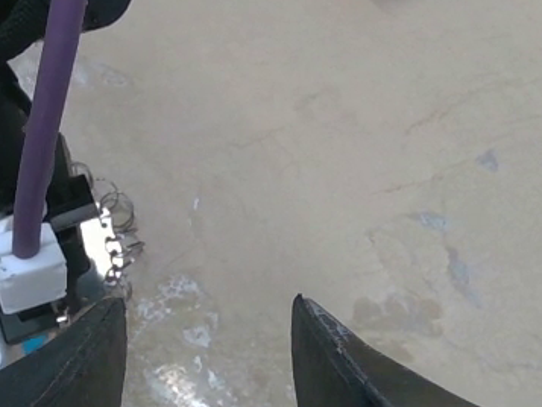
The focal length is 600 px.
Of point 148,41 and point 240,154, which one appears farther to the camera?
point 148,41

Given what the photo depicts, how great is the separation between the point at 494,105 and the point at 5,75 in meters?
0.369

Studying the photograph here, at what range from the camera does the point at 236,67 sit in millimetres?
446

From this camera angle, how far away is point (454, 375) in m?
0.373

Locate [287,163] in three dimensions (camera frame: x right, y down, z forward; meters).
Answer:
(0.011, -0.027, 0.418)

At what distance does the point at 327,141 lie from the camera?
1.416 ft

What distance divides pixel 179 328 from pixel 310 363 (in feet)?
0.803

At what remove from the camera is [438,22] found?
50.1cm

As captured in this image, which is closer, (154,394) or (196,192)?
(154,394)

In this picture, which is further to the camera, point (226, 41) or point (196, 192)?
point (226, 41)

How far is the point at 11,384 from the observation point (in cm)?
8.4

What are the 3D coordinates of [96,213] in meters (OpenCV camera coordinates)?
(-0.068, 0.004, 0.228)

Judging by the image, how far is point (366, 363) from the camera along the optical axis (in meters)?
0.101

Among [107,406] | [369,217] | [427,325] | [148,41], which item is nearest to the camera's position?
[107,406]

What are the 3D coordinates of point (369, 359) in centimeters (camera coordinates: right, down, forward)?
(1.7, 2.7, 10.3)

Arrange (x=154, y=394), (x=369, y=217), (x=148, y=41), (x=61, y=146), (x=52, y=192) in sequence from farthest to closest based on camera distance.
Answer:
1. (x=148, y=41)
2. (x=369, y=217)
3. (x=154, y=394)
4. (x=61, y=146)
5. (x=52, y=192)

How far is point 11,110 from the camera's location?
0.222 m

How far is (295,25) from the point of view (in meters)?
0.474

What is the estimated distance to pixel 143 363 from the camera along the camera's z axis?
341mm

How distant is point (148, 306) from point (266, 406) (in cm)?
9.2

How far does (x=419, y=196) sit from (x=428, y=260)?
0.047m

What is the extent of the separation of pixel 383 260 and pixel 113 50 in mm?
243

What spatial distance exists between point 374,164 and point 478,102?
0.347 feet
